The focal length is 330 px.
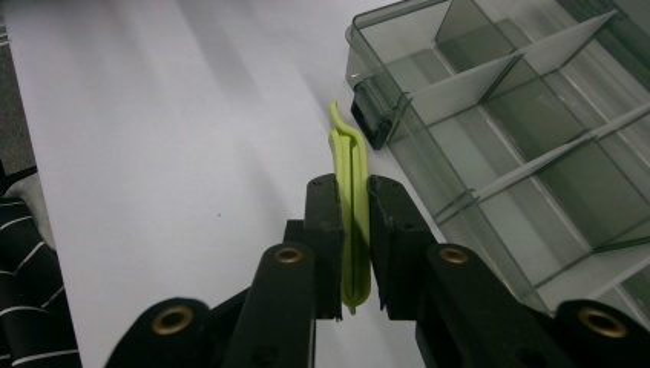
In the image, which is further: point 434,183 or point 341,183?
point 434,183

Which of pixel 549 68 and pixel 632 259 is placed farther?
pixel 549 68

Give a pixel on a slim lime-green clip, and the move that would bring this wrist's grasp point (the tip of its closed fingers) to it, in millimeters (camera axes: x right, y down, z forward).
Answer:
(350,201), offset (-1, -1, -14)

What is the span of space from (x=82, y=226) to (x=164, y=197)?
1.55 inches

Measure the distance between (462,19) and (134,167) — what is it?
18.7 centimetres

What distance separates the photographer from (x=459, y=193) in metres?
0.130

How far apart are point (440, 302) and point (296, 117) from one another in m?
0.140

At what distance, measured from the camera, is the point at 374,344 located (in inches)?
5.65

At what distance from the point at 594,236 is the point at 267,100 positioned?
0.178 meters

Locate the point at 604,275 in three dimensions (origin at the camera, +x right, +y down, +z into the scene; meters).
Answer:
(0.106, 0.035, 0.125)

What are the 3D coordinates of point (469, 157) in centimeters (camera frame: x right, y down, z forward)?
(7.8, -1.4, 17.8)

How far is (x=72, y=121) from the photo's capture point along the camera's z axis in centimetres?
17.6

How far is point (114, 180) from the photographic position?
0.543 ft

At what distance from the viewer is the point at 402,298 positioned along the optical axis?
78 mm

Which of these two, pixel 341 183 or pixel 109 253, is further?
pixel 109 253

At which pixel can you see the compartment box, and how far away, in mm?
(528, 146), 171 mm

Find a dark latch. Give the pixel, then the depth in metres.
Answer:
(371, 117), 0.155 metres

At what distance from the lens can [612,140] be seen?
0.610 feet

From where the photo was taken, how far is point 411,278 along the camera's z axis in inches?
3.02

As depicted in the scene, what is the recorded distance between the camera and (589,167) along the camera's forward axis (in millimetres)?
145
